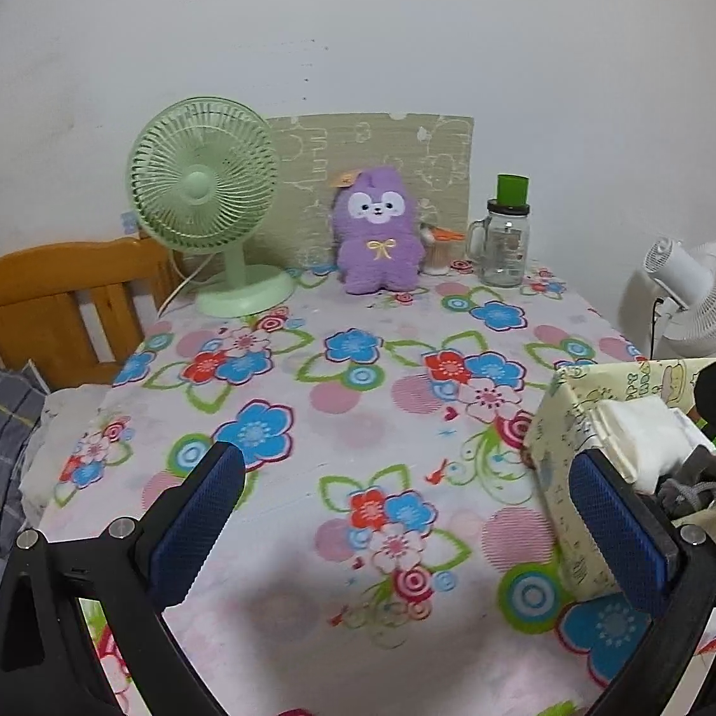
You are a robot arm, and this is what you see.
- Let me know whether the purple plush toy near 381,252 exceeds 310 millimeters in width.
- No
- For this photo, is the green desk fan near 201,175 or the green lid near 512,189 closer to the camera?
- The green desk fan
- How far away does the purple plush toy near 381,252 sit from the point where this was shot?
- Approximately 597 millimeters
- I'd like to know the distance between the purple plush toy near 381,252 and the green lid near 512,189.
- Approximately 233 millimeters
